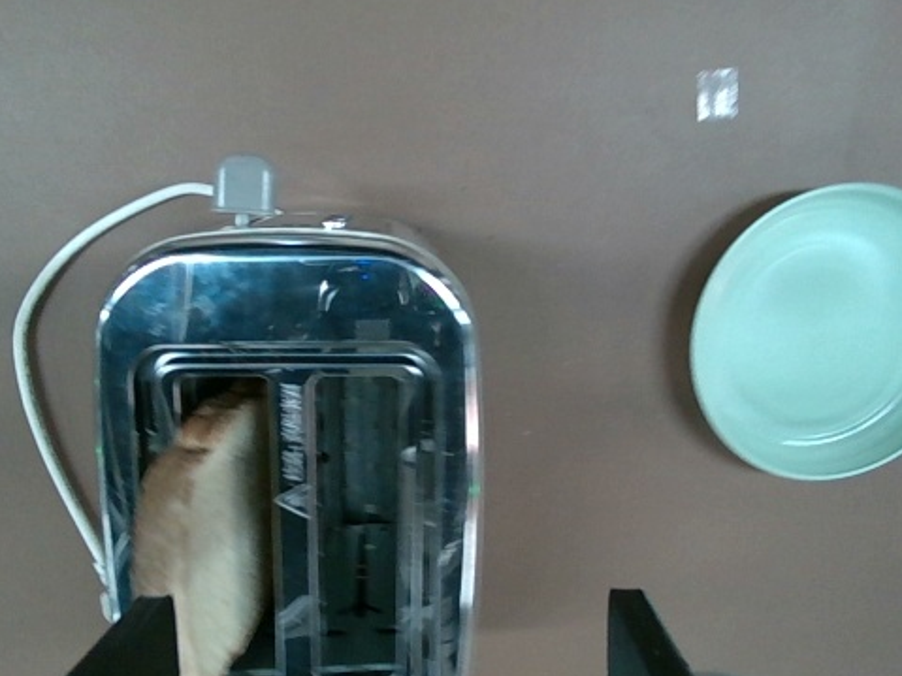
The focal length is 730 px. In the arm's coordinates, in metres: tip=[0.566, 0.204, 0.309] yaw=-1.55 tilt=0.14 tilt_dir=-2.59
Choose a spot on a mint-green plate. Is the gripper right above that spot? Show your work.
Mint-green plate: pixel (837, 326)
Going straight down, the gripper lands at: (392, 417)
Error right in the picture ~ 0.302 m
Error up in the picture ~ -0.009 m (measured in the arm's xy plane; from this camera angle, the point appears above the landing spot)
Picture right, in the arm's axes = (cos(yaw), sin(yaw)) = (cos(-1.55), sin(-1.55)) = (0.021, -1.000)
Picture up, in the arm's axes = (-sin(yaw), cos(yaw)) = (1.000, 0.021)
Move = error right * picture right + error up * picture up = 0.302 * (0.021, -1.000) + (-0.009) * (1.000, 0.021) = (-0.003, -0.302) m
Goal = tip + move = (0.566, 0.204) + (-0.003, -0.302) = (0.563, -0.098) m
Distance to move = sqrt((-0.003)**2 + (-0.302)**2) = 0.302 m
Lined up (within 0.02 m)? 0.302 >= 0.02, so no
